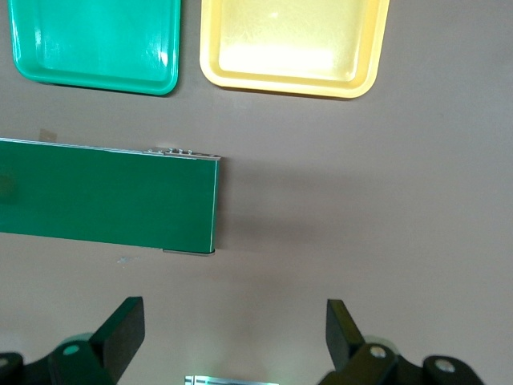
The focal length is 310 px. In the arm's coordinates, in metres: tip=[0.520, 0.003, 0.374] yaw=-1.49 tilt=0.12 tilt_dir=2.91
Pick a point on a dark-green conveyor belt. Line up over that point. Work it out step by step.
Dark-green conveyor belt: pixel (105, 192)
Spot straight below the gripper: (257, 179)
Error right in the image ≈ -0.231 m
Error up in the image ≈ -0.006 m
Image right, in the arm's axes = (cos(yaw), sin(yaw)) = (cos(-1.49), sin(-1.49)) = (0.081, -0.997)
Image up, in the arm's axes = (-sin(yaw), cos(yaw)) = (0.997, 0.081)
Move = error right × image right + error up × image up = -0.231 × (0.081, -0.997) + (-0.006) × (0.997, 0.081) = (-0.025, 0.230) m
Goal = tip + move = (0.520, 0.003) + (-0.025, 0.230) = (0.495, 0.233) m
Length of the move = √((-0.025)² + 0.230²) = 0.231 m
Lined up to begin with (within 0.02 m)? 0.231 ≥ 0.02, so no
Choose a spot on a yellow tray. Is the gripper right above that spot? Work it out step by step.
Yellow tray: pixel (293, 36)
Spot straight below the gripper: (257, 179)
Error right in the image ≈ 0.059 m
Error up in the image ≈ 0.223 m
Image right, in the arm's axes = (cos(yaw), sin(yaw)) = (cos(-1.49), sin(-1.49)) = (0.081, -0.997)
Image up, in the arm's axes = (-sin(yaw), cos(yaw)) = (0.997, 0.081)
Move = error right × image right + error up × image up = 0.059 × (0.081, -0.997) + 0.223 × (0.997, 0.081) = (0.227, -0.041) m
Goal = tip + move = (0.520, 0.003) + (0.227, -0.041) = (0.747, -0.038) m
Length of the move = √(0.227² + (-0.041)²) = 0.231 m
Lined up (within 0.02 m)? 0.231 ≥ 0.02, so no
